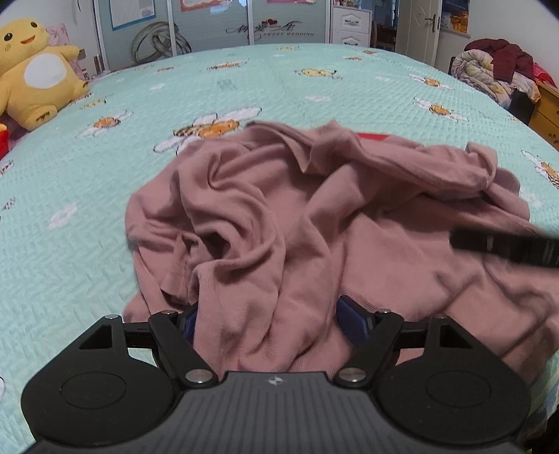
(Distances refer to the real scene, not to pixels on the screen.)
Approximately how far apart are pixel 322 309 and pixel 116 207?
0.820 feet

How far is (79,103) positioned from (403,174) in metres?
1.116

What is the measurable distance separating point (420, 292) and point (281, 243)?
0.107m

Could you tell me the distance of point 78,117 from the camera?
0.551m

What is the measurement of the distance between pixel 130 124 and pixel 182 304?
44.2 centimetres

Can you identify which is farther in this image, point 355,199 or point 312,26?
point 312,26

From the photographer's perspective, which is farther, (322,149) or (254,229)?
(322,149)

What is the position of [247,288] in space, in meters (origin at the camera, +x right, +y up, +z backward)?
(-0.015, -0.028, -0.141)

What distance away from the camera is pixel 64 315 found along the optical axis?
0.165 metres

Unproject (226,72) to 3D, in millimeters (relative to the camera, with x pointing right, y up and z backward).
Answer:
(-151, 504, -669)

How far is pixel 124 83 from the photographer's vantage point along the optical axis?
76.0 centimetres

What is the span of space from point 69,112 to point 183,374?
1.032 meters

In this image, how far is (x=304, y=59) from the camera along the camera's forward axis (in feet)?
2.562

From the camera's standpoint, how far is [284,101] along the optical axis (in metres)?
0.456

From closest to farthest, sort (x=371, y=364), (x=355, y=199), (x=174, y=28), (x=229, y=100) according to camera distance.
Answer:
(x=371, y=364) → (x=355, y=199) → (x=229, y=100) → (x=174, y=28)

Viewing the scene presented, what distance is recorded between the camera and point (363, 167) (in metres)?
0.203

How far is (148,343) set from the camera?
0.087 metres

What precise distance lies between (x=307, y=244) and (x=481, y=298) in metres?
0.156

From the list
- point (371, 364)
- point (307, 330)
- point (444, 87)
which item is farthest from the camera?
point (444, 87)

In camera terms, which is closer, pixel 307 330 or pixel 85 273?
pixel 307 330

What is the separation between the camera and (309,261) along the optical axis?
163 millimetres

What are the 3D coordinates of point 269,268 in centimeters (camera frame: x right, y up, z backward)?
(-0.4, -1.8, -14.9)

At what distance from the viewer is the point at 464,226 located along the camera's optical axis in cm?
20.3
